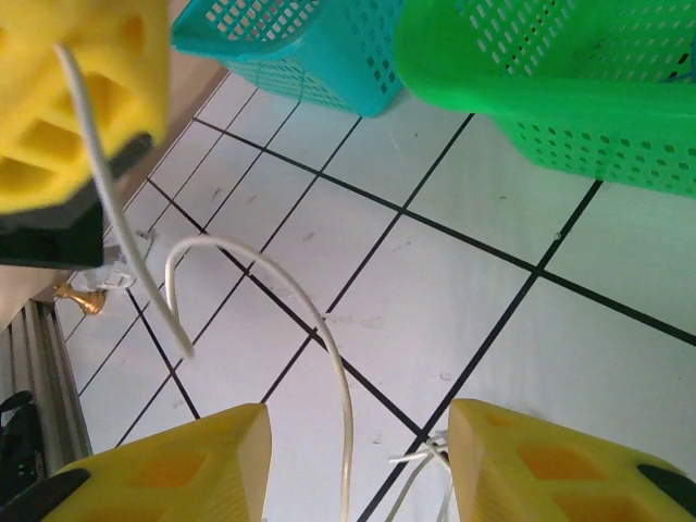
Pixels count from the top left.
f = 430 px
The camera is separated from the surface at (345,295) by 28 cm.
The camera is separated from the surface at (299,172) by 37 cm.
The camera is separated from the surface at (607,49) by 25 cm.
